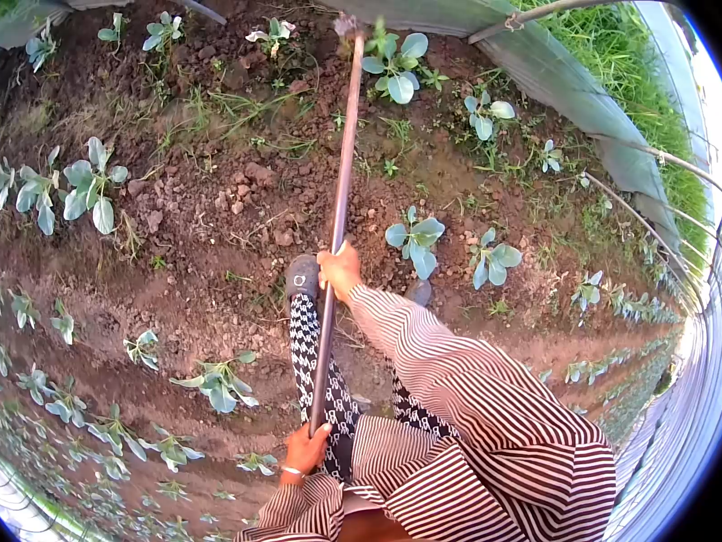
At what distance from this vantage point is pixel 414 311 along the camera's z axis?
1.344 ft

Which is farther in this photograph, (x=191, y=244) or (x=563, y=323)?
(x=563, y=323)

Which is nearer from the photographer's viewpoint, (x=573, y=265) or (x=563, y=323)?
(x=573, y=265)

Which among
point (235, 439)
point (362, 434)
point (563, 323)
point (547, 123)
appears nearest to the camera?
point (362, 434)

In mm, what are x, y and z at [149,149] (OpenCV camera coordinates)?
(-723, -416, 677)

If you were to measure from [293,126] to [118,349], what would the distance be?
46.24 inches

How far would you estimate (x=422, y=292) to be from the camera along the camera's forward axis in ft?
3.651

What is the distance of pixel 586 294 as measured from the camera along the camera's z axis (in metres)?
1.175

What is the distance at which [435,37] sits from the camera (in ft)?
2.386

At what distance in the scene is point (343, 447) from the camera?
48.3 centimetres

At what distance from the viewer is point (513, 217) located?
112.3 cm

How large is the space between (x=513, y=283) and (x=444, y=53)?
3.377 ft

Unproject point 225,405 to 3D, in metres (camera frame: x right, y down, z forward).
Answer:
(-0.512, 0.532, 0.893)

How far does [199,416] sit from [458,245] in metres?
1.433

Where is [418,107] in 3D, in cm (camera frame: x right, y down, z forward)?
(22.1, -59.0, 86.7)

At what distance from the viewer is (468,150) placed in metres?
1.001

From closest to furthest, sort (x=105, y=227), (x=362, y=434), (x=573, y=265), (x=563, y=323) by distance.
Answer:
(x=362, y=434) < (x=105, y=227) < (x=573, y=265) < (x=563, y=323)

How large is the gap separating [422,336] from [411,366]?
4.6 cm

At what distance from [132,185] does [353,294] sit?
2.756 feet

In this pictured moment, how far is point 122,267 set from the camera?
80.2 centimetres

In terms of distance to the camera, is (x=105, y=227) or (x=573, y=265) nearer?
(x=105, y=227)

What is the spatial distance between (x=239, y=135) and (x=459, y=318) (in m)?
1.203

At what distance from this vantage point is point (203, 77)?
2.134 ft
